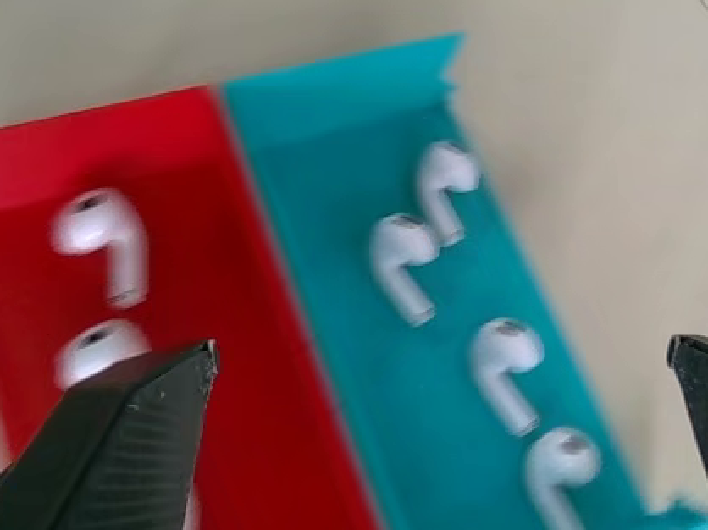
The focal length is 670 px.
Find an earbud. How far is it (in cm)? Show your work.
Location: (102, 220)
Edge pixels: (69, 202), (146, 279)
Span in the image = √((146 − 69)² + (279 − 202)²) = 109 px
Actual span ≈ 3.5 cm
Distance from the camera = focal length × actual span / span in the image = 670 × 3.5 / 109 = 21.5 cm
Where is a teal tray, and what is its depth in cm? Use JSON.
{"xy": [383, 119], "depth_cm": 26.2}
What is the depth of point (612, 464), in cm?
22.0
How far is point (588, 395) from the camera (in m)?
0.23
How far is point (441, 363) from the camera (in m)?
0.23
